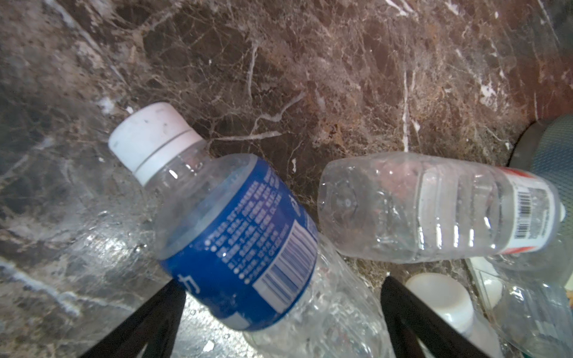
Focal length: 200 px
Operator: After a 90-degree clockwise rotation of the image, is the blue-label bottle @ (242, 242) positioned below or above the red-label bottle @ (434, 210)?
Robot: above
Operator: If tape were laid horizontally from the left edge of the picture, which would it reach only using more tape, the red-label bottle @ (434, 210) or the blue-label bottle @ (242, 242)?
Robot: the red-label bottle
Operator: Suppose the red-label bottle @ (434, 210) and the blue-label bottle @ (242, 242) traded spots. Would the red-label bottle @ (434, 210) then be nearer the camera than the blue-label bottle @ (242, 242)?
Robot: yes
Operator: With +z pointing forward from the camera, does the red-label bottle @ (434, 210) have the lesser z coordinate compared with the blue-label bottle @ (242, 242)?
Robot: no
